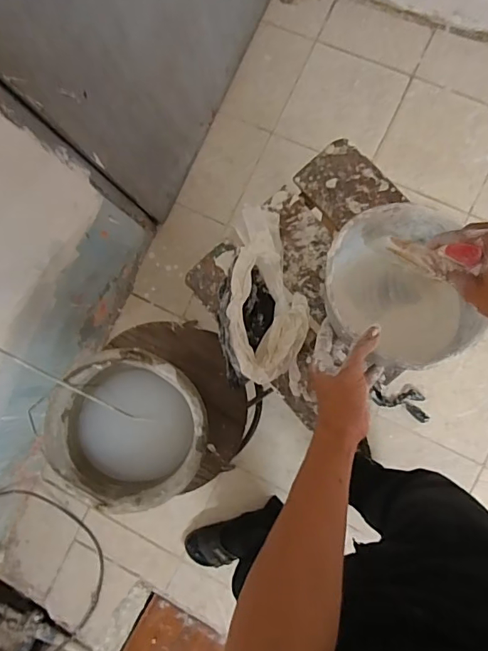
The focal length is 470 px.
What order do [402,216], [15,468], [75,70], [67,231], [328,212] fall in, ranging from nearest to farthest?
[402,216] → [328,212] → [75,70] → [67,231] → [15,468]

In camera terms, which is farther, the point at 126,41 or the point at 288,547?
the point at 126,41

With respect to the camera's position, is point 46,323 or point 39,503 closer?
point 46,323

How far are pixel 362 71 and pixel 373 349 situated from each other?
1.060 metres

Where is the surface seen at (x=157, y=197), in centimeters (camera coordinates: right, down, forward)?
(-22.2, -33.0, 120.1)

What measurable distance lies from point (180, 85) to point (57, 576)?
1262 millimetres

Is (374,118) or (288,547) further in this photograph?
(374,118)

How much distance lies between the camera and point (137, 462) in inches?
34.47

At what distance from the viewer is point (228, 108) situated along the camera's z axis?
4.242 ft

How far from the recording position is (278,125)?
1.277 m

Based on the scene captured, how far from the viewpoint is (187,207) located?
1.302 m

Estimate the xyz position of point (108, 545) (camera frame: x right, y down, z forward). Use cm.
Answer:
(-35.9, 58.5, 123.9)

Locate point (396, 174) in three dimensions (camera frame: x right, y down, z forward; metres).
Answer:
(0.402, -0.397, 1.229)

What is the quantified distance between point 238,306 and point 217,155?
88.1cm

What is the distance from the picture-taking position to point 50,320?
40.47 inches

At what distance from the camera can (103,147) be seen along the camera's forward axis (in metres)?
0.909

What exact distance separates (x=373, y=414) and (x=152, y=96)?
906 millimetres

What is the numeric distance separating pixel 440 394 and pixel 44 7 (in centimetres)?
112.1

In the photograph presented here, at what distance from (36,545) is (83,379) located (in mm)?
772

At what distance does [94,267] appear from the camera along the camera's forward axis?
3.604 ft

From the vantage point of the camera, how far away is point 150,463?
2.926 feet

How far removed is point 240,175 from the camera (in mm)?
1294

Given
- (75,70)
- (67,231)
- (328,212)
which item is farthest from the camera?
(67,231)
